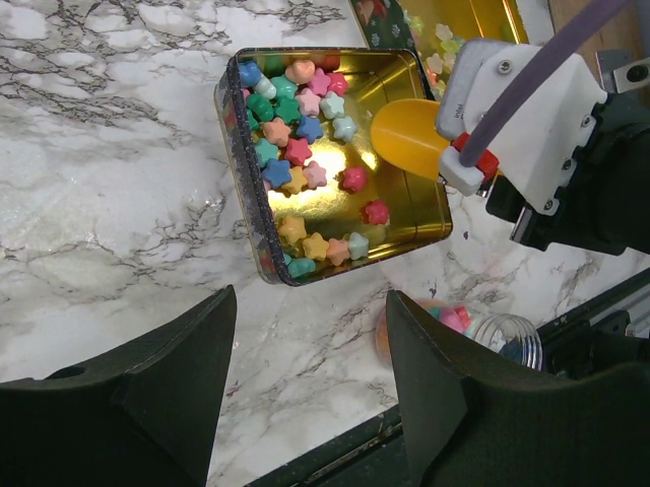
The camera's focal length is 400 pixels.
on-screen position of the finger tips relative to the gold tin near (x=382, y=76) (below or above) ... below
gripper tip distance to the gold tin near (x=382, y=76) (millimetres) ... 291
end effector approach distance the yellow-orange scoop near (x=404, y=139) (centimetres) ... 18.6
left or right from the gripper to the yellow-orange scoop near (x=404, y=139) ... right
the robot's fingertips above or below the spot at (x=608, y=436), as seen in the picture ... above
